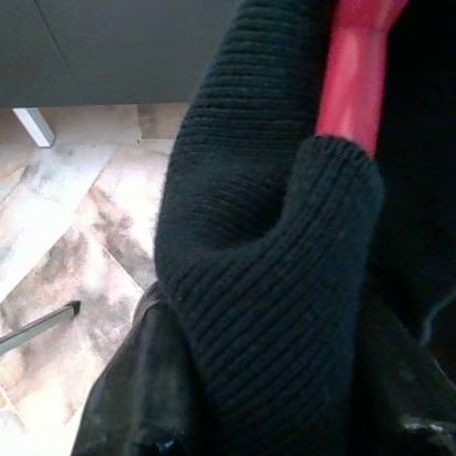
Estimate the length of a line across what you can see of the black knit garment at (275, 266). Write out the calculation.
Real size ≈ 3.1 cm
Edge pixels: (156, 249), (361, 279)
Size in the image = sqrt((361 - 156)^2 + (279 - 249)^2) = 207 px
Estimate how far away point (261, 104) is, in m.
0.07
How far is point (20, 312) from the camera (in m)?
0.98
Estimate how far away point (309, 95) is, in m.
0.07
